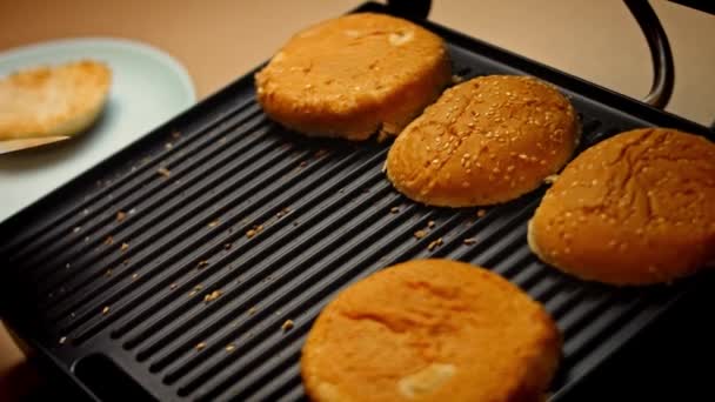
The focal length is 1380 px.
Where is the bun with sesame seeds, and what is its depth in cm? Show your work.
Pixel: (483, 143)
Endpoints: (387, 176), (575, 113)
Size in pixels = √((575 − 387)² + (176 − 113)²) = 198 px
Real size ≈ 10.0 cm
Depth = focal length × real size ÷ size in pixels = 1380 × 10.0 ÷ 198 = 69.7 cm
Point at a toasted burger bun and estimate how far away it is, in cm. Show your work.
Pixel: (354, 76)
Endpoints: (258, 93), (448, 60)
Size in pixels = √((448 − 258)² + (93 − 60)²) = 193 px
Real size ≈ 10.6 cm
Depth = focal length × real size ÷ size in pixels = 1380 × 10.6 ÷ 193 = 75.8 cm
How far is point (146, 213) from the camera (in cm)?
74.7
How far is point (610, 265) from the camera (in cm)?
63.0
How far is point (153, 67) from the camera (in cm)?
93.7
